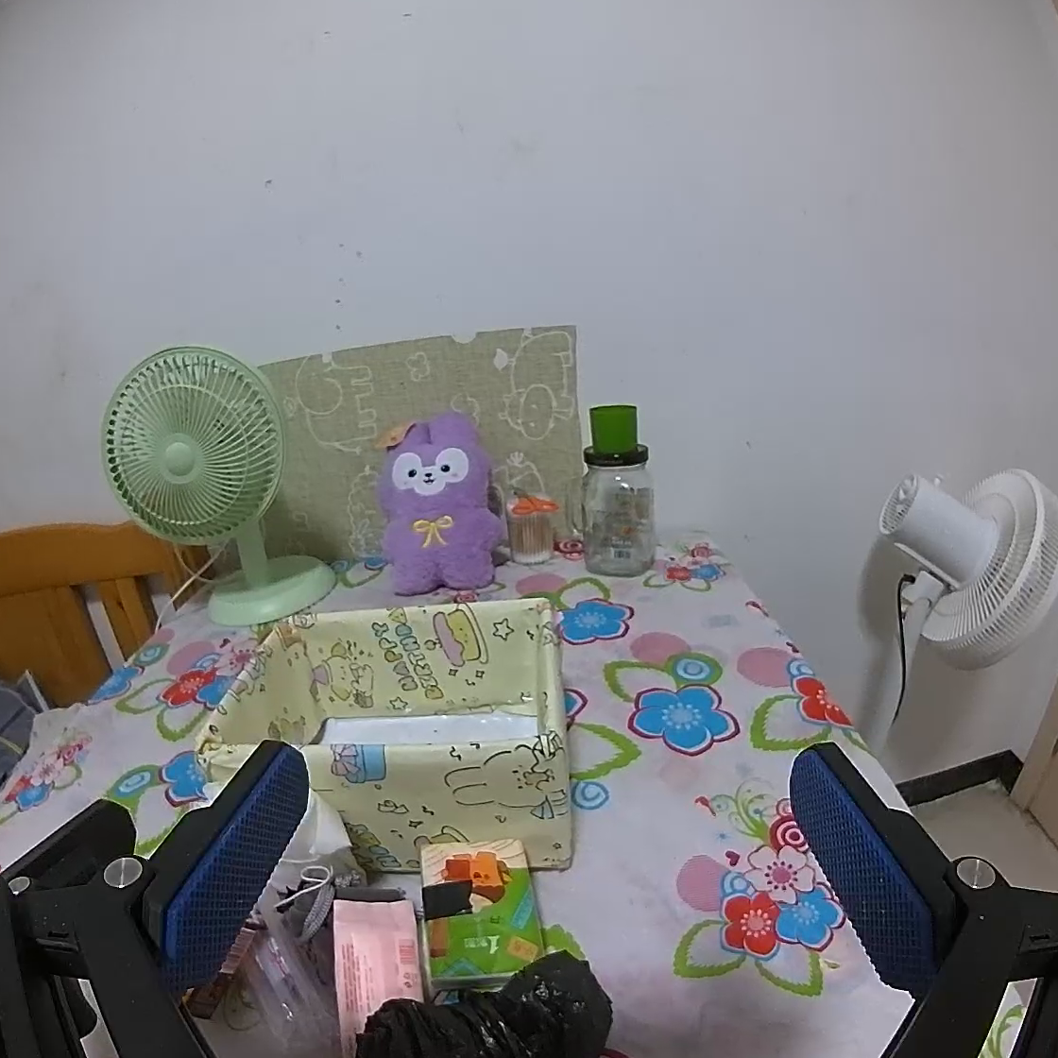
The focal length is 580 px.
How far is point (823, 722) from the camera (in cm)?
38.8
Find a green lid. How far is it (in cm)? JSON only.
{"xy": [612, 426], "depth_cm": 59.5}
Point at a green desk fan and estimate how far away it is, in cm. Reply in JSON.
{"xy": [193, 435], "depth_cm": 48.3}
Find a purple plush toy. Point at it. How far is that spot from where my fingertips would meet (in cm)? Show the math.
Where the fingertips would meet: pixel (552, 741), depth ≈ 12.9 cm
Purple plush toy: pixel (445, 533), depth ≈ 63.2 cm
Ahead = object depth − fingertip depth = 63.2 − 12.9 = 50.3 cm
Right of the fingertips ≈ -11.4 cm
Down from the fingertips ≈ -8.9 cm
Straight-line distance = √(ahead² + right² + down²) = √(50.3² + (-11.4)² + (-8.9)²) = 52.3 cm
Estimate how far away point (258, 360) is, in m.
0.665
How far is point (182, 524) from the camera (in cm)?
52.5
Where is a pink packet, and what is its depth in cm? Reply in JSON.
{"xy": [376, 950], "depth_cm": 21.7}
